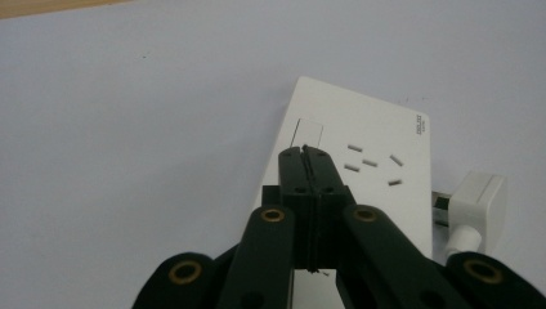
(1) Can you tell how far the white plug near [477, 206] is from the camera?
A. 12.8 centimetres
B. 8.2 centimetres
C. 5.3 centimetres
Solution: A. 12.8 centimetres
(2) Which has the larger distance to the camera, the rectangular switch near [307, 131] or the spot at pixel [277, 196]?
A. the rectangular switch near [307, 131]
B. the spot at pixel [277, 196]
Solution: A. the rectangular switch near [307, 131]
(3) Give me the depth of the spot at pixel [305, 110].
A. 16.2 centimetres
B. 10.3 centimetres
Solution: A. 16.2 centimetres
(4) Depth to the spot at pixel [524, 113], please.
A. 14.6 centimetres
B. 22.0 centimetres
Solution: B. 22.0 centimetres
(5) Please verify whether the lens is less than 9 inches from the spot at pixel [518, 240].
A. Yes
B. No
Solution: A. Yes
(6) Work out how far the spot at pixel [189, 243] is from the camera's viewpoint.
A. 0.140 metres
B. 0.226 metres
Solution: A. 0.140 metres
